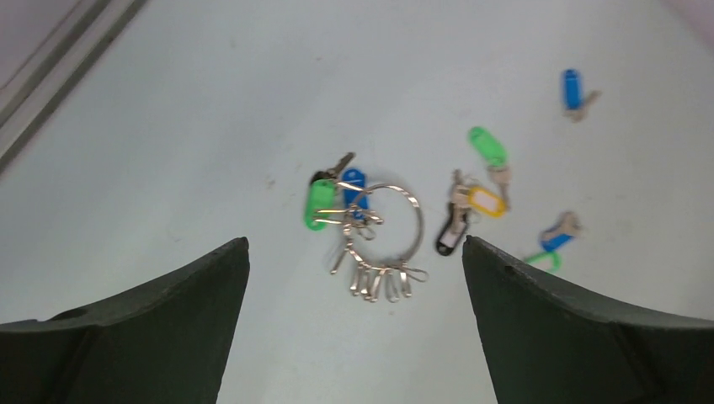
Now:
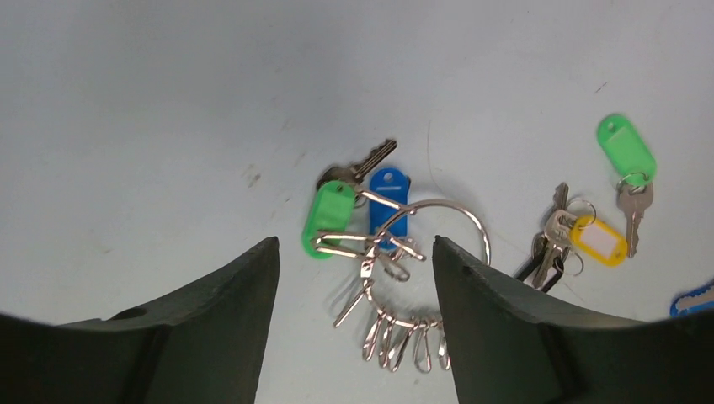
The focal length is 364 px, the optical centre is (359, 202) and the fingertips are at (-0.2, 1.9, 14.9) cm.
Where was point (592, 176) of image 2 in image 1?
[471, 163]
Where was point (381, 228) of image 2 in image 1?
[352, 203]
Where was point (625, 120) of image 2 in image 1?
[483, 130]
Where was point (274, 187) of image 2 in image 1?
[283, 187]
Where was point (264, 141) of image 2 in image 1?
[275, 160]
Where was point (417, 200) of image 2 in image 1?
[371, 185]
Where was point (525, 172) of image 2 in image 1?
[432, 164]
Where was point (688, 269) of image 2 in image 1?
[543, 215]
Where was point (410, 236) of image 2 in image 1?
[371, 209]
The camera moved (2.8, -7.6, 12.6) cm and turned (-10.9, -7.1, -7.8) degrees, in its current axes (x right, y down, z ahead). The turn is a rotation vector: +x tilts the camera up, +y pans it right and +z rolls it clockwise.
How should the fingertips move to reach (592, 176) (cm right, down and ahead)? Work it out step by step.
Match in image 1: (471, 163)
Lens distortion: small
With the camera's turn undone = (471, 163) rotated by (10.9, 7.1, 7.8) degrees = (538, 107)
Disparity in y = 107 - 176 = -69 px
Pixels from centre = 107 - 202 = -95 px
Depth = (focal length · move down - pixels from centre · move ahead) / disparity = (364 · (-7.6) - (-95) · 12.6) / (-69) = (-2766.4 - (-1197)) / (-69) = -1569.4 / (-69) = 22.7 cm
Right of the camera ≈ 14.7 cm
Down from the camera ≈ -1.7 cm
Offset = (right, down, depth) - fingertips = (14.7, -1.7, 22.7) - (-0.2, 1.9, 14.9) = (14.9, -3.6, 7.8) cm
If I closed now, would that point be between the fingertips? no
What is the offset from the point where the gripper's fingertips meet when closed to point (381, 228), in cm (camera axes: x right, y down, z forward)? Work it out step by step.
Match in image 1: (352, 203)
Lens distortion: small
With the camera's turn undone = (352, 203) rotated by (10.9, 7.1, 7.8) degrees = (402, 135)
Disparity in y = 135 - 228 = -93 px
Pixels from centre = 135 - 202 = -67 px
Depth = (focal length · move down - pixels from centre · move ahead) / disparity = (364 · (-7.6) - (-67) · 12.6) / (-93) = (-2766.4 - (-844.2)) / (-93) = -1922.2 / (-93) = 20.7 cm
Right of the camera = (x - centre x) · depth / focal length = (381 - 359) · 20.7 / 364 = 1.3 cm
Down from the camera = (y - centre y) · depth / focal length = (228 - 202) · 20.7 / 364 = 1.5 cm
Offset = (right, down, depth) - fingertips = (1.3, 1.5, 20.7) - (-0.2, 1.9, 14.9) = (1.5, -0.4, 5.8) cm
If I closed now, would that point be between the fingertips? no
